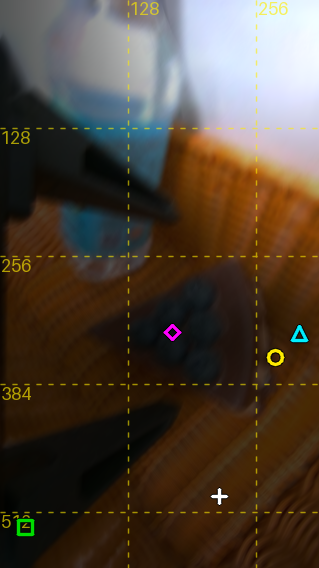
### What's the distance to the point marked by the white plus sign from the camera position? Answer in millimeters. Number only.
146

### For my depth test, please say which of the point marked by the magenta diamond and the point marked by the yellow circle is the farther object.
point marked by the yellow circle

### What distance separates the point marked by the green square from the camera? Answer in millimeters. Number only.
60

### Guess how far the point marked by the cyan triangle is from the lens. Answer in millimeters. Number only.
173

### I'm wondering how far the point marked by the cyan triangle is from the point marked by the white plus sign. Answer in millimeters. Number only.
100

